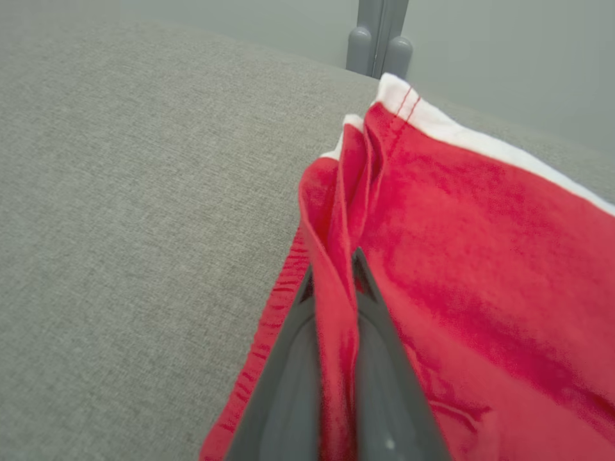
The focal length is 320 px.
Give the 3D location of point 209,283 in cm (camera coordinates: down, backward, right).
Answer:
(2.6, -15.7, -4.8)

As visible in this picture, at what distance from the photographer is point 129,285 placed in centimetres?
15.7

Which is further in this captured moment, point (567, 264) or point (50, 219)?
point (50, 219)

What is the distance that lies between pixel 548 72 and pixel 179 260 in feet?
1.826

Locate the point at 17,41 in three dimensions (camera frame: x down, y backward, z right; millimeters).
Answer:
(-161, -267, -247)

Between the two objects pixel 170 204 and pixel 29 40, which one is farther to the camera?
pixel 29 40

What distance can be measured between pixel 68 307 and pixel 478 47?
565 millimetres

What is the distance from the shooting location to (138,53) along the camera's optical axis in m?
0.256

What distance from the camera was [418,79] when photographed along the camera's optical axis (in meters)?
0.529

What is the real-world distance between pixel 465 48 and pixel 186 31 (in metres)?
0.404

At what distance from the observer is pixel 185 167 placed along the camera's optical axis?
0.193 meters

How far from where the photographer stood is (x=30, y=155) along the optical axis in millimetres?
199

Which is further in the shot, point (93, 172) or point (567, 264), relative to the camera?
point (93, 172)

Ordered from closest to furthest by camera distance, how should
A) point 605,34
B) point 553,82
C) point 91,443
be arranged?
point 91,443, point 605,34, point 553,82

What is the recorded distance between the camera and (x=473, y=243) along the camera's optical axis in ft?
0.483

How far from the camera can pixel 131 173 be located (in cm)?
19.1

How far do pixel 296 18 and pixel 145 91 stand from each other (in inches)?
16.16

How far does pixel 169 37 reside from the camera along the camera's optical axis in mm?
274

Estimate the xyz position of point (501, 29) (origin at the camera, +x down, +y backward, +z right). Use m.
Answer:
(-0.282, -0.417, 0.271)

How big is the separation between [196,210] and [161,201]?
22mm

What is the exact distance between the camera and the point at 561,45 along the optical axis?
398mm

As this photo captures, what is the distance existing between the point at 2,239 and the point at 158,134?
0.331ft

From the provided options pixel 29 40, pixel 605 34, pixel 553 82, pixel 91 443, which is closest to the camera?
pixel 91 443
